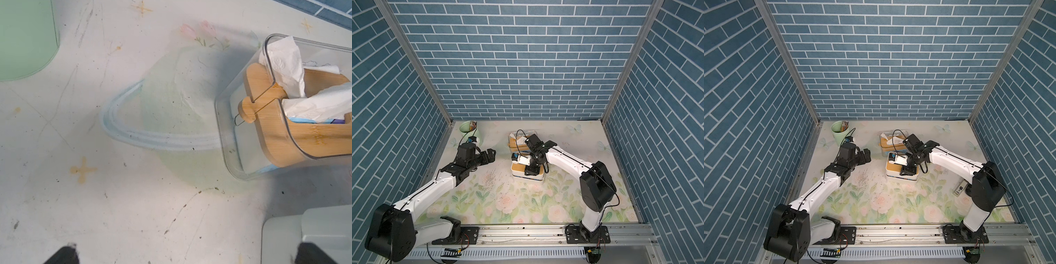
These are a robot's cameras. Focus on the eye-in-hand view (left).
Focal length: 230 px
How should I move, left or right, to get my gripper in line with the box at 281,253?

It's right for the box at 281,253.

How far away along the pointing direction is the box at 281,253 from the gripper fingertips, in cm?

8.7 cm in the pointing direction.

